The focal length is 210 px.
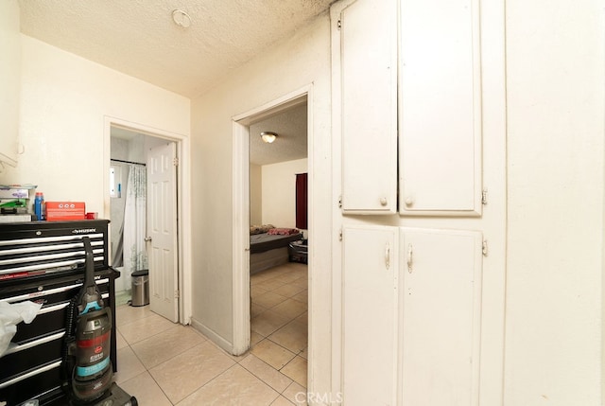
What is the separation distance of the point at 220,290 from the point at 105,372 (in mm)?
896

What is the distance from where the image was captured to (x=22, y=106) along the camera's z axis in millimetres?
1534

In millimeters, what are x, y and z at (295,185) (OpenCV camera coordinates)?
(-197, -499, 5906)

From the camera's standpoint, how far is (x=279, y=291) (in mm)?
3475

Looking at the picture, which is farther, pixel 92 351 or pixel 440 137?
pixel 92 351

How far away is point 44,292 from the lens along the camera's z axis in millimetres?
1280

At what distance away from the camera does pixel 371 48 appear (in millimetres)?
1145

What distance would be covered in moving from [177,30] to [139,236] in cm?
308

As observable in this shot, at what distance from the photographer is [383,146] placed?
3.65 ft

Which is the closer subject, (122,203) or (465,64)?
(465,64)

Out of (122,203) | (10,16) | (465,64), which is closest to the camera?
(465,64)

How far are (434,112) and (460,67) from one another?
0.63 feet

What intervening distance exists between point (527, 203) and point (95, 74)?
308 cm

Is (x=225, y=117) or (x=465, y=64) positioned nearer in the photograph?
(x=465, y=64)

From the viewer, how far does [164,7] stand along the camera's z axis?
132 centimetres

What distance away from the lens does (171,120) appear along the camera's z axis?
90.9 inches

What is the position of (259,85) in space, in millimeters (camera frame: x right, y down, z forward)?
(-355, -967, 1755)

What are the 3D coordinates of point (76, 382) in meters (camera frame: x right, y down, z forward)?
(-1.31, 1.04, 1.23)

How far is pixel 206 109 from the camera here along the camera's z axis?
2240 millimetres

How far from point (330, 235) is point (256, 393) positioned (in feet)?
4.22

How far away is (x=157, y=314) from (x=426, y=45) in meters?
3.59

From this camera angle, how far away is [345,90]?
1.25 m

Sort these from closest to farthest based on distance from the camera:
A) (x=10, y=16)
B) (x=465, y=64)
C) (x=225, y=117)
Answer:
(x=465, y=64), (x=10, y=16), (x=225, y=117)
